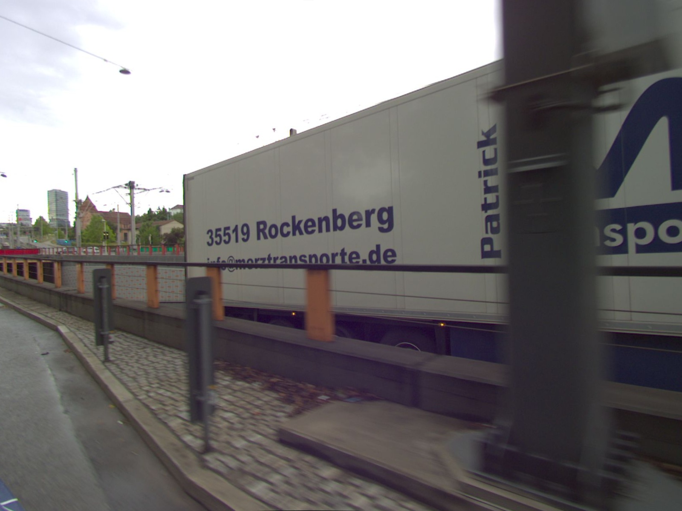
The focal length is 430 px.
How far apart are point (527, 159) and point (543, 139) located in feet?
0.35

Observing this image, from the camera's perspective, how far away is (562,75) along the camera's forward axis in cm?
200

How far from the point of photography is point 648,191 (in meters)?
3.94

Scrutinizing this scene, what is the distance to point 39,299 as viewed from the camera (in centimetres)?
1130

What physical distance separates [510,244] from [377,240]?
364 cm

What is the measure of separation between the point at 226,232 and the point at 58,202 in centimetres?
5788

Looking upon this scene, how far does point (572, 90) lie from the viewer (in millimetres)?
1940

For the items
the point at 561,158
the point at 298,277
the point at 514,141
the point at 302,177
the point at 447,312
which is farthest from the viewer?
the point at 302,177

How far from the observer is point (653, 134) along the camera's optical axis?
394 centimetres

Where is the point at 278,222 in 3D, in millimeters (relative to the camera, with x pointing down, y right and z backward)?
(-552, -1075, -7210)

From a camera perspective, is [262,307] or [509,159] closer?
[509,159]

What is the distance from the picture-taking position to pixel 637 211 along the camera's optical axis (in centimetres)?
398

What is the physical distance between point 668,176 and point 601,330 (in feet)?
4.72

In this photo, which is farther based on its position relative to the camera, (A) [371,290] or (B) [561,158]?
(A) [371,290]

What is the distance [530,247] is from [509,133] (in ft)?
2.01

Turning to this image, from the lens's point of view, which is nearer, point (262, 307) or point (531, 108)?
point (531, 108)

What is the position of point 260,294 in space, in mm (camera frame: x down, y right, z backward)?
(681, -1464, -7592)

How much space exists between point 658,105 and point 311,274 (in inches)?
134

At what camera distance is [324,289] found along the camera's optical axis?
4159 millimetres

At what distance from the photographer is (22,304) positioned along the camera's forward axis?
11.4m

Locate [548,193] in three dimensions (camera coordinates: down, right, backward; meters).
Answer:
(-0.28, 0.96, -2.05)

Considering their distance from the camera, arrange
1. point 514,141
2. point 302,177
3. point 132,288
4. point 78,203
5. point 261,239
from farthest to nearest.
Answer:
1. point 78,203
2. point 132,288
3. point 261,239
4. point 302,177
5. point 514,141

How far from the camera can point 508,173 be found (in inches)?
89.0
